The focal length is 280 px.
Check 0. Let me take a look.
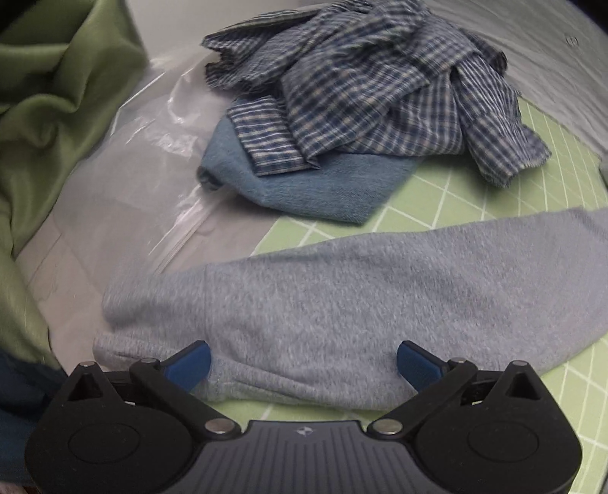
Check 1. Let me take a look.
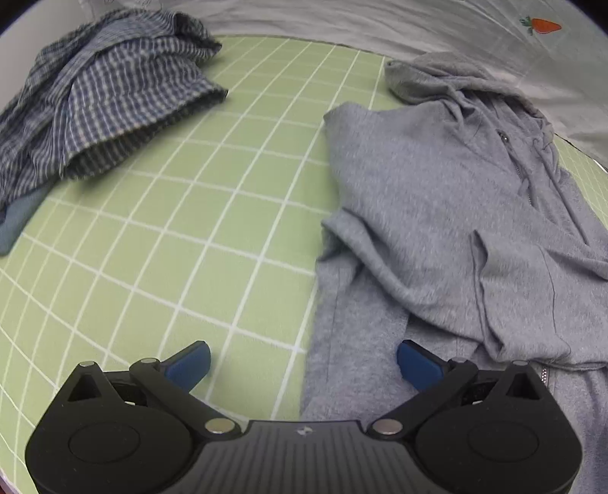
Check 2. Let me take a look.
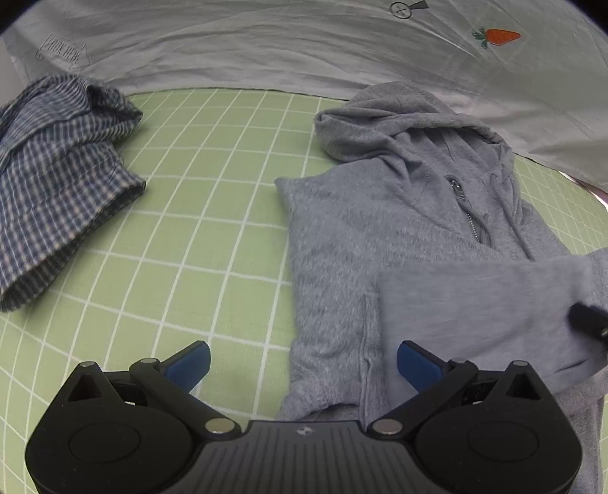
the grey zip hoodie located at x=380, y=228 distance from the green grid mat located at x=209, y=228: 13.5 cm.
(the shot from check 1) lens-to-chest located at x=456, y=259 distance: 15.7 cm.
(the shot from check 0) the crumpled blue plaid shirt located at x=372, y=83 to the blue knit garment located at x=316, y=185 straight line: 10.3 cm.
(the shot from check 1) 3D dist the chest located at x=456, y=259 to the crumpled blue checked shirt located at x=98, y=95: 33.0 cm.
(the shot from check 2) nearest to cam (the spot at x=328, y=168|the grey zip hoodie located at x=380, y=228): The grey zip hoodie located at x=380, y=228.
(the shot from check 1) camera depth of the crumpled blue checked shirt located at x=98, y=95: 17.3 cm.
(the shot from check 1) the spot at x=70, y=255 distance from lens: 17.5 cm.
